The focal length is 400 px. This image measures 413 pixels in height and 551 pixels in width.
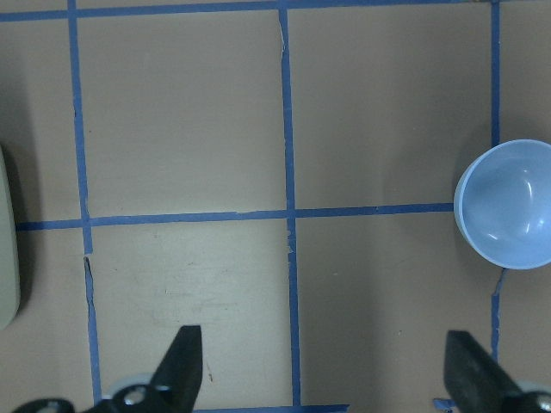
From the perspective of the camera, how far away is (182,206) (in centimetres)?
46.9

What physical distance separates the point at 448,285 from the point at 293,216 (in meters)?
0.20

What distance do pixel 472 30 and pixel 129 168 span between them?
0.42 metres

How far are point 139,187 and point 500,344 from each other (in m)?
0.47

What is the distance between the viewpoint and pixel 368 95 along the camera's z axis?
0.46m

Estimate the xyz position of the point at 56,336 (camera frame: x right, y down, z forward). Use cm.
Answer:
(-26.8, 15.6, 48.2)

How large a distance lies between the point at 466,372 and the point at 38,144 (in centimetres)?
49.5

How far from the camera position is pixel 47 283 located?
0.48m

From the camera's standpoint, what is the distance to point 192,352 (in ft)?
0.44

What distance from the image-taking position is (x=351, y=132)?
462 millimetres

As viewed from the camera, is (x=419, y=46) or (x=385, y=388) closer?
(x=419, y=46)

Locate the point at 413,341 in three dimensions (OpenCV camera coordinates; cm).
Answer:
(16.3, 16.0, 48.0)

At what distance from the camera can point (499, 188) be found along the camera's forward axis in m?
0.46

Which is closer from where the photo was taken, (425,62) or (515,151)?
(515,151)

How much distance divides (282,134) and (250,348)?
0.847ft

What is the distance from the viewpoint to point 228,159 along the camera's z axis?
46.5cm

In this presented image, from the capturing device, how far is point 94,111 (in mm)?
462

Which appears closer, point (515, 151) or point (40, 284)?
point (515, 151)

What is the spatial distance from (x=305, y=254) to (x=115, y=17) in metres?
0.35

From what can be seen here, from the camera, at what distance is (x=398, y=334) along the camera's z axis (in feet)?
1.57

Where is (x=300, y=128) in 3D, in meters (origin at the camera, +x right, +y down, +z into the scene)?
(0.027, -0.092, 0.462)
